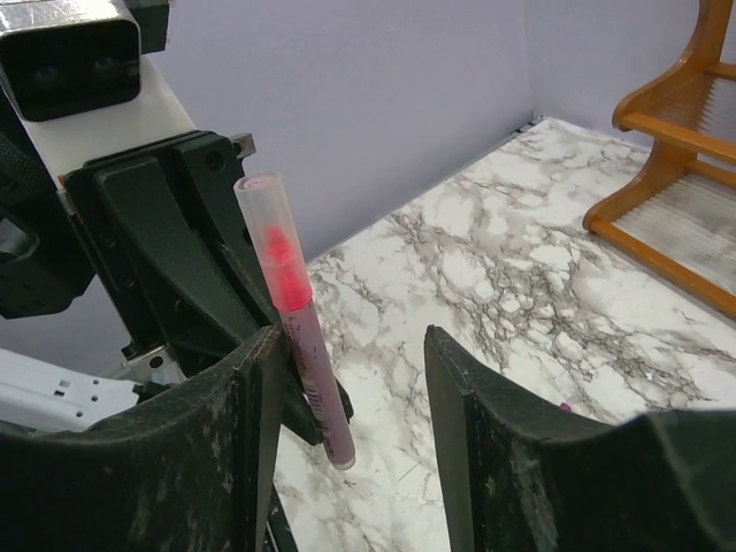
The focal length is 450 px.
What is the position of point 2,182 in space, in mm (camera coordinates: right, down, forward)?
(-177, -46, 213)

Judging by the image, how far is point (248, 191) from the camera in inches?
4.46

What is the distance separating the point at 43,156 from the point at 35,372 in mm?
344

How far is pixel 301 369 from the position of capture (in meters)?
0.148

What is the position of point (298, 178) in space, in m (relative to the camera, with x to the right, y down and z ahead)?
(-0.118, -0.162, 0.725)

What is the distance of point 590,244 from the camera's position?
1.987 feet

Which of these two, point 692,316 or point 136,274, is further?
point 692,316

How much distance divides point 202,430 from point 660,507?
6.5 centimetres

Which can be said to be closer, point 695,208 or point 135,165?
point 135,165

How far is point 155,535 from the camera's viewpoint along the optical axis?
0.064m

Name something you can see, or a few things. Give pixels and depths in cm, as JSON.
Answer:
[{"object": "pen", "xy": [305, 355], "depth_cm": 14.3}]

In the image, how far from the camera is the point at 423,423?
0.506 m

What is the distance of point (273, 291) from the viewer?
0.131m

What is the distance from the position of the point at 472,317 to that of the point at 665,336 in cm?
21.4

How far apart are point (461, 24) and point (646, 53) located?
27.6 centimetres

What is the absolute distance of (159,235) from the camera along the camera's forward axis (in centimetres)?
16.3

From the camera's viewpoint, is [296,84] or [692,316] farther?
[296,84]

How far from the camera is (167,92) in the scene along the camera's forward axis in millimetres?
179
